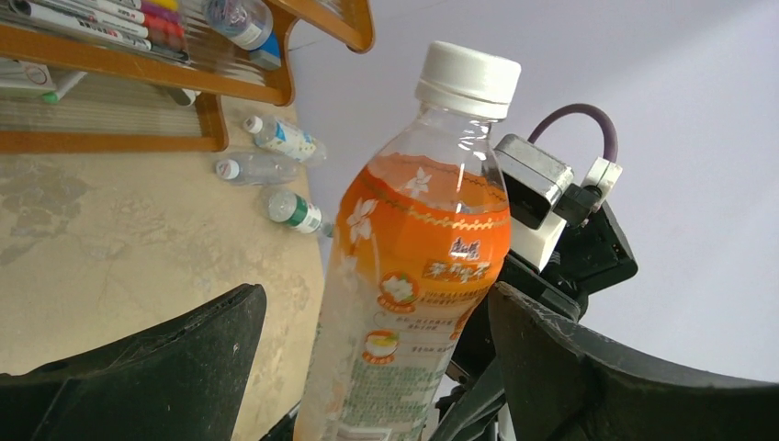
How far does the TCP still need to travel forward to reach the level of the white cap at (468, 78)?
2.5 cm
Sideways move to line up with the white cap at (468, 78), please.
2.8 cm to the right
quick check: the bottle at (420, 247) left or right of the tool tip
right
